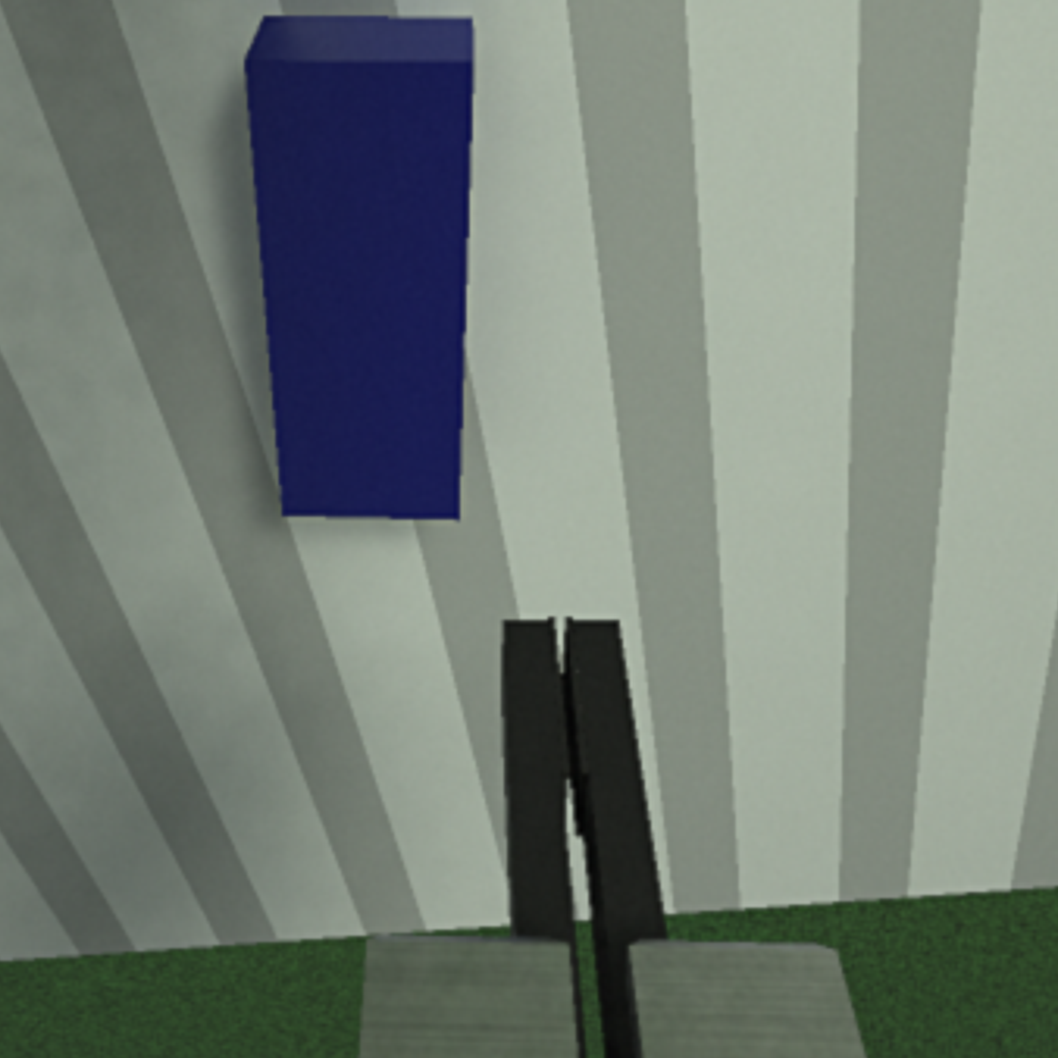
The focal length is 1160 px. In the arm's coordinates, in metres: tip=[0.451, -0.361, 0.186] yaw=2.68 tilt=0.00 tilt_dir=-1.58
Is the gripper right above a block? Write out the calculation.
Block: at (364, 255)
Where the gripper would land: (508, 112)
Error right in the image ≈ -0.029 m
Error up in the image ≈ -0.019 m
Image right, in the arm's axes = (cos(yaw), sin(yaw)) = (cos(2.68), sin(2.68)) = (-0.895, 0.445)
Image up, in the arm's axes = (-sin(yaw), cos(yaw)) = (-0.445, -0.895)
Move = error right * image right + error up * image up = -0.029 * (-0.895, 0.445) + (-0.019) * (-0.445, -0.895) = (0.034, 0.004) m
Goal = tip + move = (0.451, -0.361) + (0.034, 0.004) = (0.485, -0.357) m
Distance to move = sqrt(0.034^2 + 0.004^2) = 0.034 m
Lined up (within 0.02 m)? 0.034 >= 0.02, so no
